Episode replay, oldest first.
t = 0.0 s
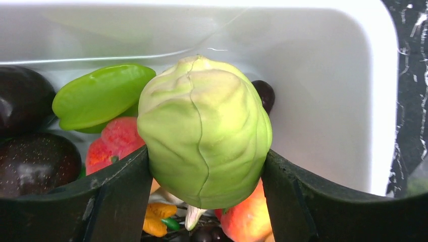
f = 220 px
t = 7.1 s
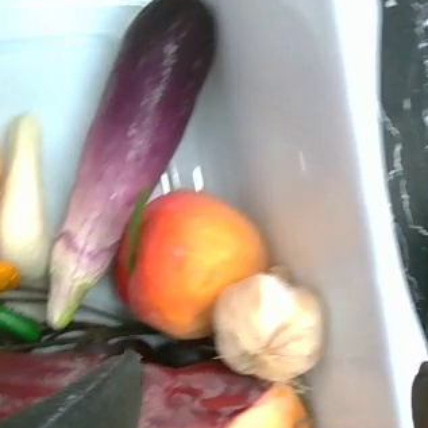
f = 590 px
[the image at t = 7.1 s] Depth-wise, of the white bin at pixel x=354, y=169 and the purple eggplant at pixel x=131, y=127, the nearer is the white bin.
